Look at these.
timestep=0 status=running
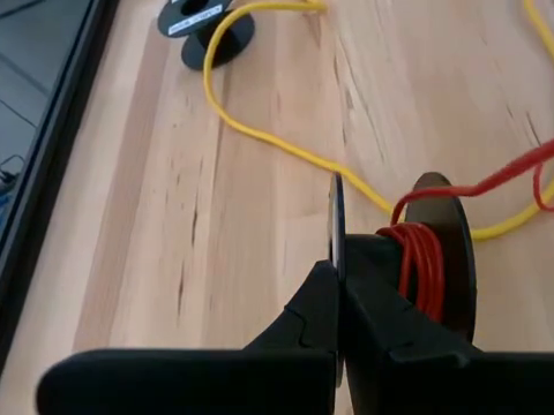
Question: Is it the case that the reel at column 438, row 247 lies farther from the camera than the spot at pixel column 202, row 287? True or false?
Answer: False.

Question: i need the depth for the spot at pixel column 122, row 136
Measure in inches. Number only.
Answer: 12.0

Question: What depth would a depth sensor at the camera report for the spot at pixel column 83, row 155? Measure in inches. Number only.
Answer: 12.3

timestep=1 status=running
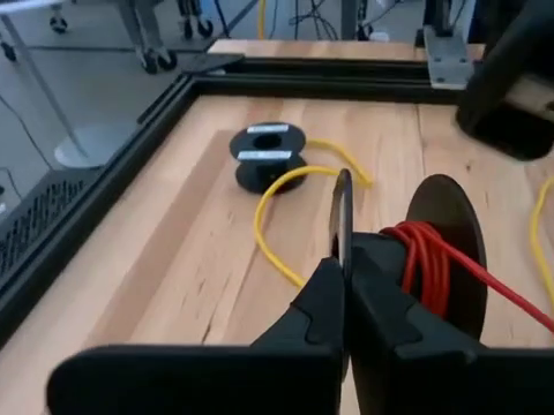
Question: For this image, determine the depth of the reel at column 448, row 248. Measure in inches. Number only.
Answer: 4.0

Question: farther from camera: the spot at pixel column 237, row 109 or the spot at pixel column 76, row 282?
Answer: spot at pixel column 237, row 109

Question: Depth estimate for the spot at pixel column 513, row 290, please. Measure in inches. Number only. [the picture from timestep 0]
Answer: 6.0

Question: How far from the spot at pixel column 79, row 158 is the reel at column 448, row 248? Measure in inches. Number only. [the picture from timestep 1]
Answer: 73.3

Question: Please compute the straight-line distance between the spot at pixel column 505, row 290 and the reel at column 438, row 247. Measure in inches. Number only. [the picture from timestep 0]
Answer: 2.6

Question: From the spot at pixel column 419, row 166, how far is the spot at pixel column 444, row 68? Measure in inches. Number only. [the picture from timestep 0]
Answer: 2.7

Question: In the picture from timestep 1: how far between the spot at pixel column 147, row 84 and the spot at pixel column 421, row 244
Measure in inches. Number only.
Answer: 94.0

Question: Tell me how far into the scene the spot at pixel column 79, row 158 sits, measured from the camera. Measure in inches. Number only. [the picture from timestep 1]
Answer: 67.2

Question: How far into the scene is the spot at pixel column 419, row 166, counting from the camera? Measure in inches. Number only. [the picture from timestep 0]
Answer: 7.7

